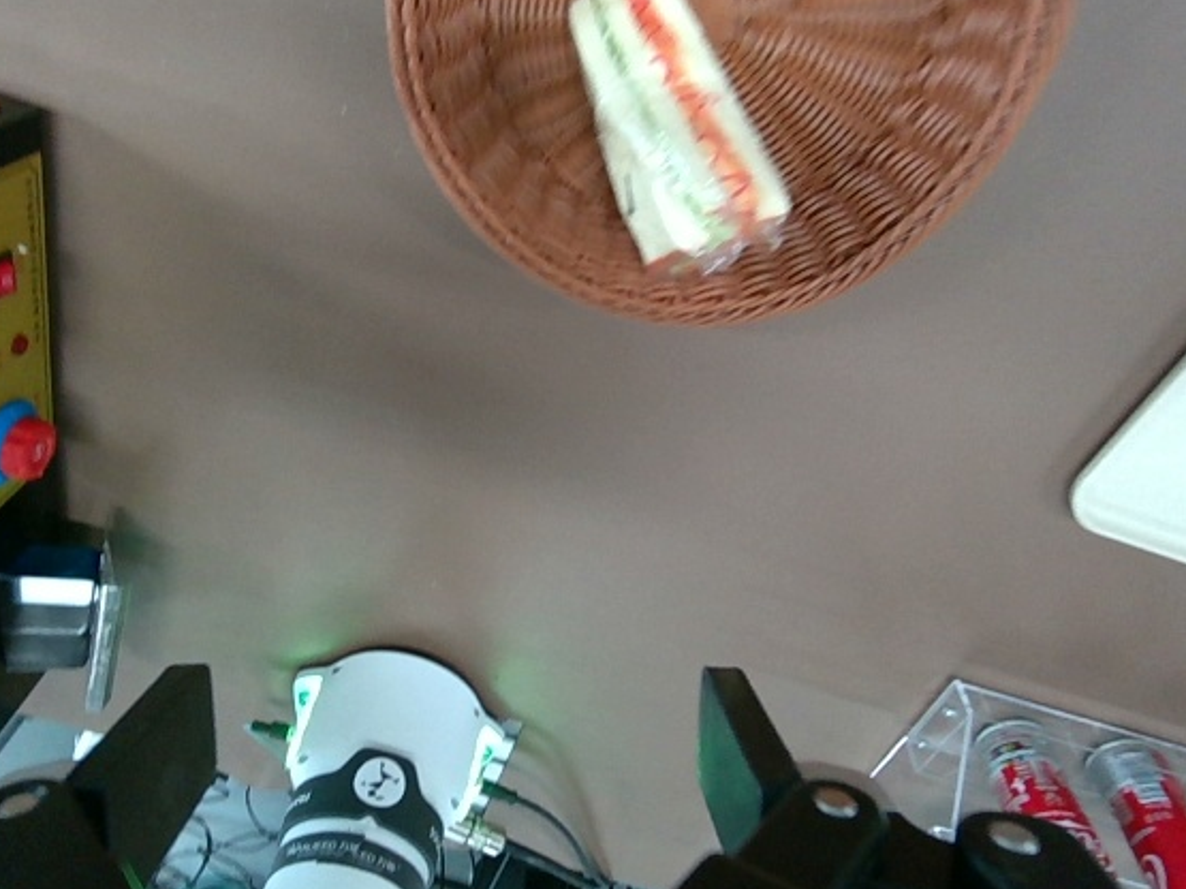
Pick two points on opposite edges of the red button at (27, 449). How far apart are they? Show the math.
Actual span ≈ 4.0 cm
Edge pixels: (13, 479), (42, 422)
Span in the image = sqrt((42 - 13)^2 + (479 - 422)^2) = 64 px
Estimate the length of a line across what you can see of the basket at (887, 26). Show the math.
Actual span ≈ 28.4 cm
Edge pixels: (404, 106), (1028, 106)
Span in the image = 1028 - 404 = 624 px
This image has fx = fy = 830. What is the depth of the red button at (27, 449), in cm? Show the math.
Depth = focal length * actual span / span in the image = 830 * 4.0 / 64 = 51.9 cm
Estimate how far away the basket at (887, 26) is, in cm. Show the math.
Depth = focal length * actual span / span in the image = 830 * 28.4 / 624 = 37.8 cm
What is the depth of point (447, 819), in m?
0.63
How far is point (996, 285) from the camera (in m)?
0.47
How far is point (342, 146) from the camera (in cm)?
47.2
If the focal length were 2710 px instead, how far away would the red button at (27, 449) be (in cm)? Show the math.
Depth = focal length * actual span / span in the image = 2710 * 4.0 / 64 = 169.4 cm
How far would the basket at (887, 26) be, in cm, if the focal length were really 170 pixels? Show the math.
Depth = focal length * actual span / span in the image = 170 * 28.4 / 624 = 7.7 cm
